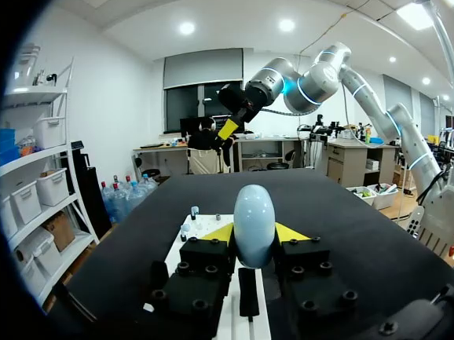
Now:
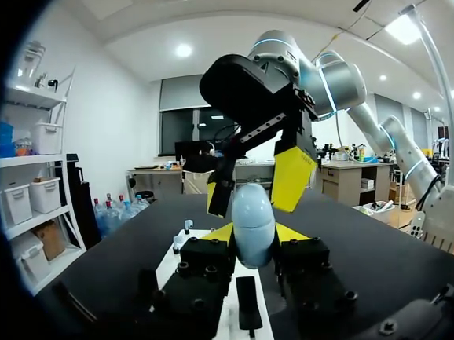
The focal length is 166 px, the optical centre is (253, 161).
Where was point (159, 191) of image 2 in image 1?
[165, 168]
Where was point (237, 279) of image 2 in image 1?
[239, 269]
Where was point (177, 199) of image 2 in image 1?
[183, 183]
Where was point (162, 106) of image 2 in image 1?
[166, 84]
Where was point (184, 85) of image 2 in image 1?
[188, 61]
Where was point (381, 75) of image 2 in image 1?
[390, 57]
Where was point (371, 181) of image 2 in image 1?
[376, 162]
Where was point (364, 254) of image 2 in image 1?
[359, 247]
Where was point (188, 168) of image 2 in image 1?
[193, 147]
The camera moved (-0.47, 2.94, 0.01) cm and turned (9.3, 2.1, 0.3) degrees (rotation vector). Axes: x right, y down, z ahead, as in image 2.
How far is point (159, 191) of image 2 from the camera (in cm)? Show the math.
In image 1: (165, 168)
Lens distortion: too large to triangulate
Estimated depth ≈ 255.0 cm
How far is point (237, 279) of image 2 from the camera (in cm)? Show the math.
In image 1: (239, 269)
Lens distortion: too large to triangulate
Estimated depth ≈ 14.7 cm
